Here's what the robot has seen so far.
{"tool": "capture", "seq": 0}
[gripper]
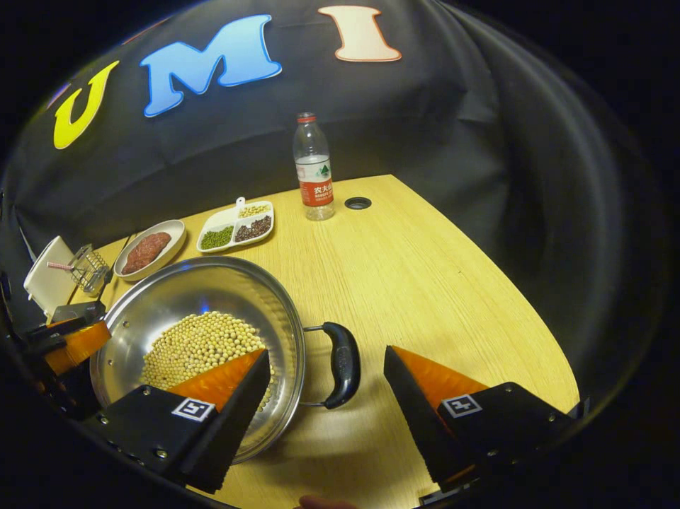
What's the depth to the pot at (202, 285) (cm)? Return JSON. {"value_cm": 25.0}
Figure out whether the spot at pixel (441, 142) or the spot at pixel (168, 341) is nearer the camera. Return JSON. {"value": "spot at pixel (168, 341)"}
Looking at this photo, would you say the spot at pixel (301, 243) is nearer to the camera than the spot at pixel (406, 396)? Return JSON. {"value": false}
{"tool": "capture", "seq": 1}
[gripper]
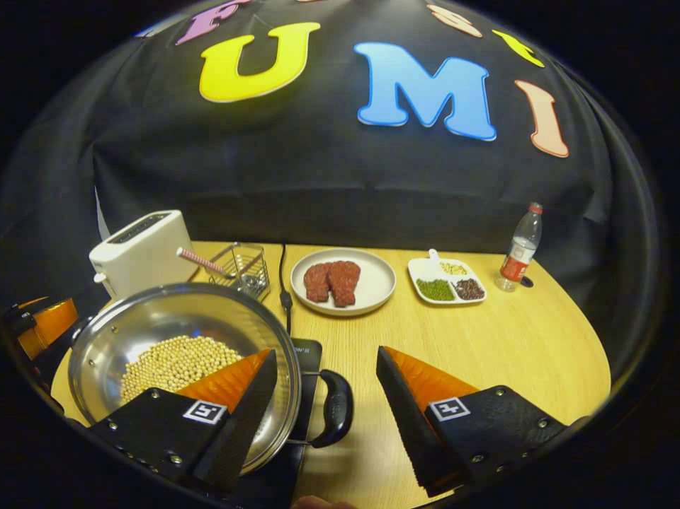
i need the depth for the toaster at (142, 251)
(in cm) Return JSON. {"value_cm": 27.6}
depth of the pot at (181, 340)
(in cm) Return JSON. {"value_cm": 22.2}
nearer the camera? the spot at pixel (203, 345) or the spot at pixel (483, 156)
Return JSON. {"value": "spot at pixel (203, 345)"}
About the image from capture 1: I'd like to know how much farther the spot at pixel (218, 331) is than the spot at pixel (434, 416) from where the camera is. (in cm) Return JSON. {"value_cm": 17.5}
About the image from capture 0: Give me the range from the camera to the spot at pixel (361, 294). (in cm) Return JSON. {"value_cm": 26.7}
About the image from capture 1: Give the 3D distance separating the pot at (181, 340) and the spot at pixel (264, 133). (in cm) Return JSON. {"value_cm": 48.7}
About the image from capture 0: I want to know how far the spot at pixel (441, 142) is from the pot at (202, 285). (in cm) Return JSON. {"value_cm": 64.4}
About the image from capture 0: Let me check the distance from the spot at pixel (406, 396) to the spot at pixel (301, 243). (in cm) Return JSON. {"value_cm": 31.2}
